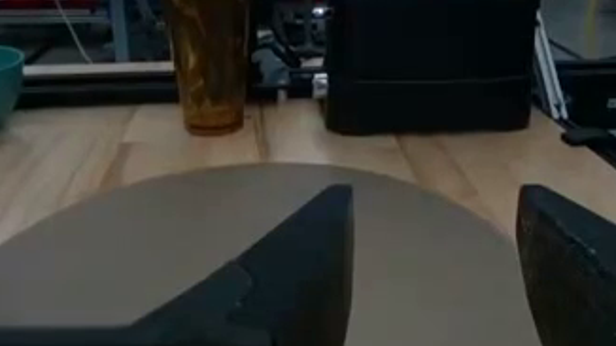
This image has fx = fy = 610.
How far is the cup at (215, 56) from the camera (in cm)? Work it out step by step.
True size: about 7.4 cm
Edge pixels: (174, 55), (248, 58)
Size in pixels = sqrt((248 - 174)^2 + (58 - 55)^2) = 74 px
Distance = focal length * true size / size in pixels = 610 * 7.4 / 74 = 61.0 cm
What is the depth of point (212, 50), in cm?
61.9
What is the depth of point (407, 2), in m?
0.617
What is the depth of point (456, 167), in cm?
59.0
